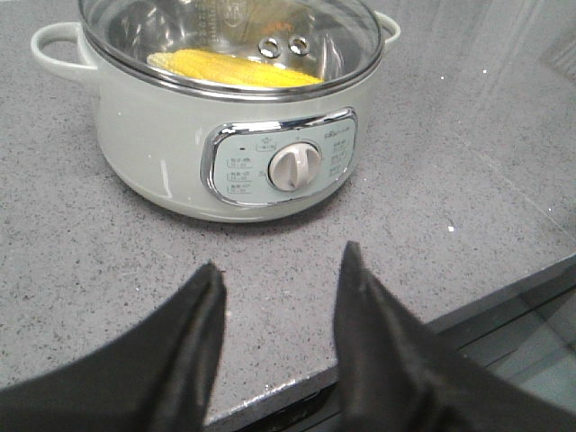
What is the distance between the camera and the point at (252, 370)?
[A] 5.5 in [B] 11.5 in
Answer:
[B] 11.5 in
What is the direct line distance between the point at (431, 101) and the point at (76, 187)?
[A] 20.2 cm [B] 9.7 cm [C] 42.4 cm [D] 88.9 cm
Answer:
[C] 42.4 cm
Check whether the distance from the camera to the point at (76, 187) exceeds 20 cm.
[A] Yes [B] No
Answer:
[A] Yes
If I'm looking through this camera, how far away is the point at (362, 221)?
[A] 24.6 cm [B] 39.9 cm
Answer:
[B] 39.9 cm
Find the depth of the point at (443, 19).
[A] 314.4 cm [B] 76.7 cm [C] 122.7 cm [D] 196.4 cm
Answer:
[B] 76.7 cm
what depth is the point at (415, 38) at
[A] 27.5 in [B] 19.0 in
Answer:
[A] 27.5 in
